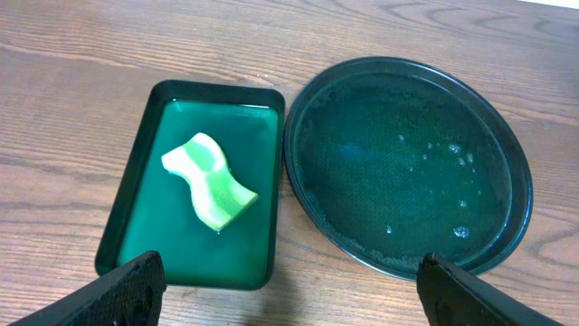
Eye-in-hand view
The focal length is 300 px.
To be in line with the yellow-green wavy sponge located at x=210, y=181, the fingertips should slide 4 inches to the left.
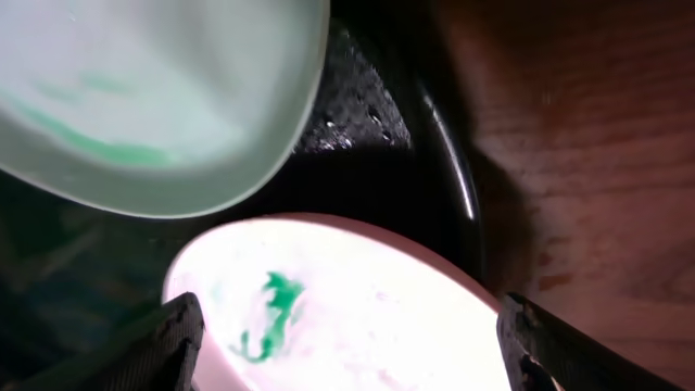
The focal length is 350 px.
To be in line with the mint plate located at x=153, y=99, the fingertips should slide 3 inches to the left.
